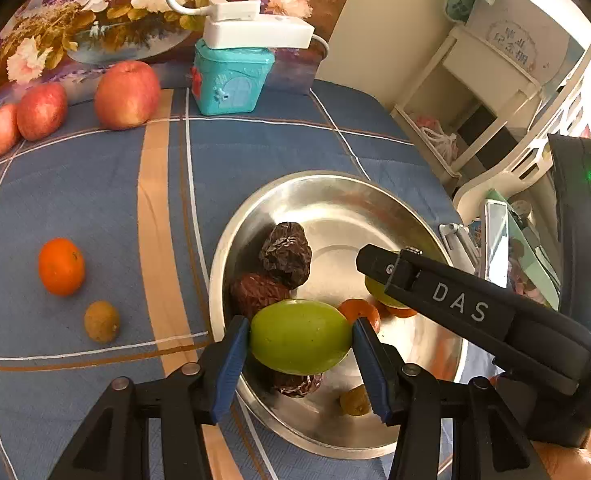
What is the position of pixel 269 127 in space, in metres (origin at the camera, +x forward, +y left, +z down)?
(0.268, 0.030, -0.131)

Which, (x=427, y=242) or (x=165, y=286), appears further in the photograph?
(x=427, y=242)

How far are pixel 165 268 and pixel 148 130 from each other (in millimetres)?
155

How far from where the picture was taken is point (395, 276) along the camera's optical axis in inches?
3.47

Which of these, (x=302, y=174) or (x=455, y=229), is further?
(x=455, y=229)

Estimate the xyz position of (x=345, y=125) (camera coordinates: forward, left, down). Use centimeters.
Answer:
(33.7, -7.4, -17.1)

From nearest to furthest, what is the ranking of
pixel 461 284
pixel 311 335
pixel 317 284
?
pixel 461 284
pixel 311 335
pixel 317 284

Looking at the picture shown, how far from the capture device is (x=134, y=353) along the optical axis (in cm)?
12.2

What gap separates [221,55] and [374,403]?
28.3 cm

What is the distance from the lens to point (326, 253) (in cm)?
21.0

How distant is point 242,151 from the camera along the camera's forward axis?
23.0 centimetres

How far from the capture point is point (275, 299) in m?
0.143

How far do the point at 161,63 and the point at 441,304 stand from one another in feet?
1.196

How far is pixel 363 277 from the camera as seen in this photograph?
213 mm

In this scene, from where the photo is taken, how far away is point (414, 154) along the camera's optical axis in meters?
0.381

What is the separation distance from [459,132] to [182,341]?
85.4 cm

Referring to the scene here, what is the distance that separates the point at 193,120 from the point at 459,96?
0.682m

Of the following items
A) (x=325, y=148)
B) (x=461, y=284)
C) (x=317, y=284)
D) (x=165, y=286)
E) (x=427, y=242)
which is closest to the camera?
(x=461, y=284)

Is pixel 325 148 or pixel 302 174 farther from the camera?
pixel 325 148

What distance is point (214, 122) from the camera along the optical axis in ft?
0.795

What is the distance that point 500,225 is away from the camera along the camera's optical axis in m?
0.234

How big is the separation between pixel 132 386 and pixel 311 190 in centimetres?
18.6

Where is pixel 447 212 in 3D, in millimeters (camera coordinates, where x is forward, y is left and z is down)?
(329, -232, -45)
